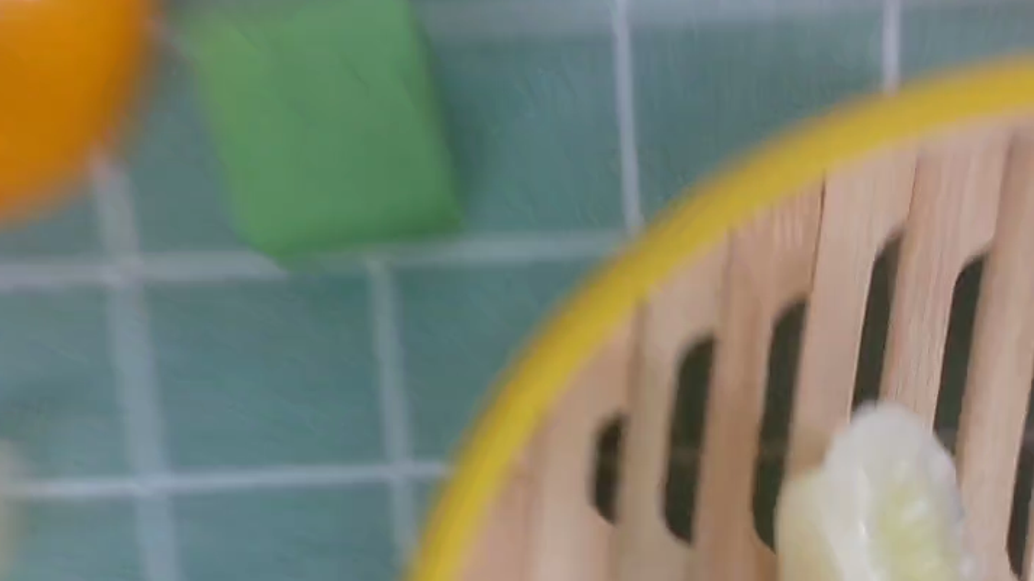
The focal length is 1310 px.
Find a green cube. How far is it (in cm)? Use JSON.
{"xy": [309, 61], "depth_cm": 23.6}
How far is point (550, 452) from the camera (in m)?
0.22
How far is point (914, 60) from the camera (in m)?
0.26
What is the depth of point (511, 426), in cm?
21.0
